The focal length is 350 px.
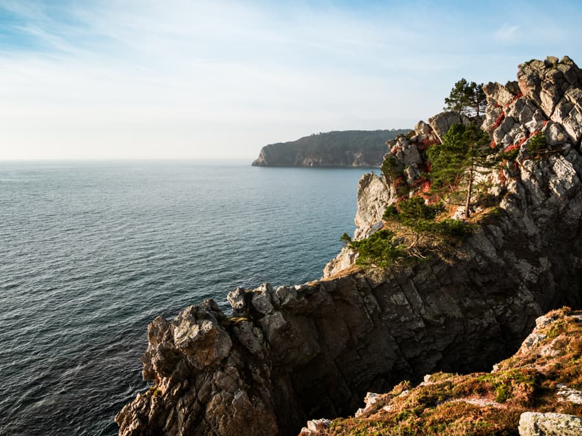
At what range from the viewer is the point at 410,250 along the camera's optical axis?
168ft

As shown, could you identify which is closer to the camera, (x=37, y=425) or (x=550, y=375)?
(x=550, y=375)

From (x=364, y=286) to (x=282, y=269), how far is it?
3267 cm

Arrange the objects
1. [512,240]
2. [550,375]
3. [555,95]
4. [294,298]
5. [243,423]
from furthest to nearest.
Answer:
[555,95]
[512,240]
[294,298]
[243,423]
[550,375]

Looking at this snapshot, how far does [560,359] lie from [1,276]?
8895cm

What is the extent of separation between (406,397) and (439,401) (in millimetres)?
3312

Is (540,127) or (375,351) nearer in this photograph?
(375,351)

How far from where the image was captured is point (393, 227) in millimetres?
60638

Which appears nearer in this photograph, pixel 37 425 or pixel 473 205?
pixel 37 425

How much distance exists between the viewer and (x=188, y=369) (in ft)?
122

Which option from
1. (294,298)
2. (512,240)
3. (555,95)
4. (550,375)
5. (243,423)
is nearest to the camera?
(550,375)

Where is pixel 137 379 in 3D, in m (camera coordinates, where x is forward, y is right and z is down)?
(44.98, -20.07, 21.20)

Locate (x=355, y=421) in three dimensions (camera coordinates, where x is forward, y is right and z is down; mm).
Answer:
(26720, 4912, 15646)

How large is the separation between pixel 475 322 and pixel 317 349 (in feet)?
71.5

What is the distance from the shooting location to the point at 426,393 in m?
27.5

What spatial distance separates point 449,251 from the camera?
163 feet

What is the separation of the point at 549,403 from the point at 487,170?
50.9 metres

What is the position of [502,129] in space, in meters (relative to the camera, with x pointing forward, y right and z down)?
(66.39, 39.46, -16.43)

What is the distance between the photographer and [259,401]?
117ft

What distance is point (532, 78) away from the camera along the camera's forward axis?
64490 mm

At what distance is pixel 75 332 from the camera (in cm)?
5297

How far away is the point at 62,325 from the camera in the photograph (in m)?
54.4

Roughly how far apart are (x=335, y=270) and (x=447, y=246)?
20836 millimetres
